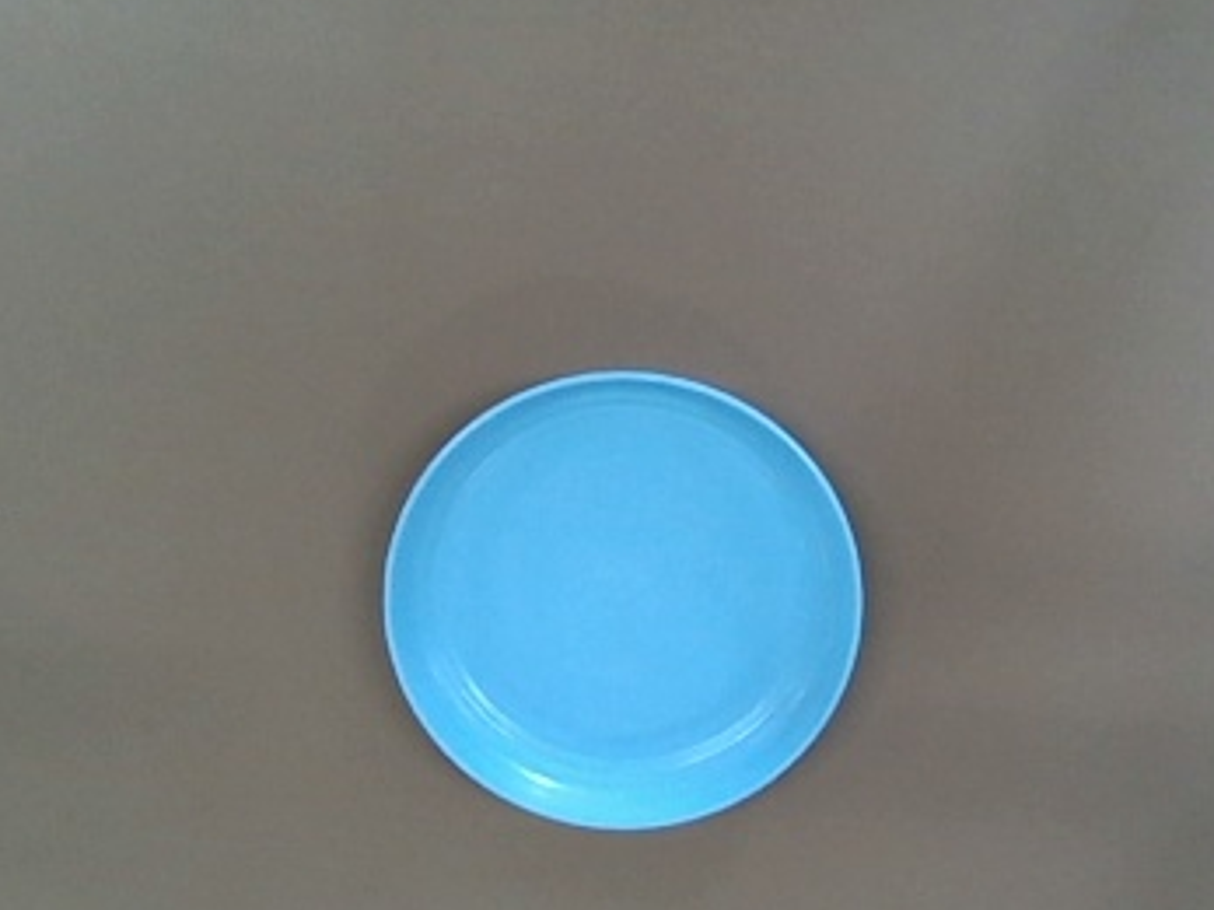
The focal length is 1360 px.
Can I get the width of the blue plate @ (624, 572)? I'd put it at 19.9cm.
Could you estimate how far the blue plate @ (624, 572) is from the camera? Approximately 57.9cm.
